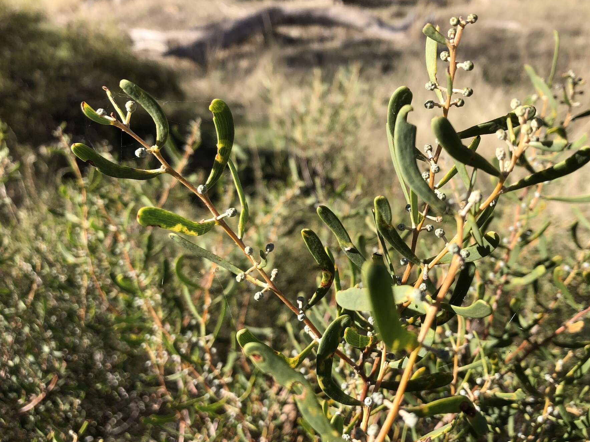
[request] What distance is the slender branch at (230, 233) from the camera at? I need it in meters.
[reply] 0.172 m from the camera.
